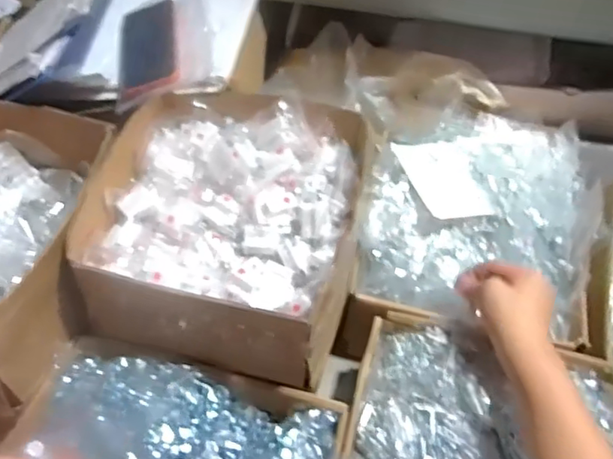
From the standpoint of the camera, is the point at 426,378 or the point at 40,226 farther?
the point at 40,226

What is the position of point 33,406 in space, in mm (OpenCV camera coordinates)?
(-284, 184, 568)

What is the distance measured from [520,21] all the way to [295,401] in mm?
662

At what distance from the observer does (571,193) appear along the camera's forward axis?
732 mm

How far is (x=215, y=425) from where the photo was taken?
57.3 cm

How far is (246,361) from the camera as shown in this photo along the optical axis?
0.590 metres

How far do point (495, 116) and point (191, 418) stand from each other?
59.9 centimetres

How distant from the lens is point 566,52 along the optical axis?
91.9cm

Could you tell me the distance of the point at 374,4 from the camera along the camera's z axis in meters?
0.969

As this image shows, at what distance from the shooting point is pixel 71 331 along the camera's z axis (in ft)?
1.959

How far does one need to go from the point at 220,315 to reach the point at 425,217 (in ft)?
0.908

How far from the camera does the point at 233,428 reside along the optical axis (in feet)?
1.922

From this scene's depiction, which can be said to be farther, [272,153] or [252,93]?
[252,93]

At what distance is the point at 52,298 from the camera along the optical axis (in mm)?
578

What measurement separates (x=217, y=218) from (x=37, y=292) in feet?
0.680

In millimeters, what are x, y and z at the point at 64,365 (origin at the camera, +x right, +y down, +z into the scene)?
(-257, 145, 585)

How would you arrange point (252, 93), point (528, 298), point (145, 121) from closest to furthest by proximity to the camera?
point (528, 298)
point (145, 121)
point (252, 93)

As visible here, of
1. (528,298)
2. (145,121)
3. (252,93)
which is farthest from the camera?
(252,93)

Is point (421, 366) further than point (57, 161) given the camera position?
No

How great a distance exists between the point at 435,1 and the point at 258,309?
60.4cm

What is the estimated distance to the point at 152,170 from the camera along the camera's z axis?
67.2 cm

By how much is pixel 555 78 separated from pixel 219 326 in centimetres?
67.4

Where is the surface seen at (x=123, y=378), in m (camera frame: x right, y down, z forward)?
(-0.187, 0.153, 0.567)
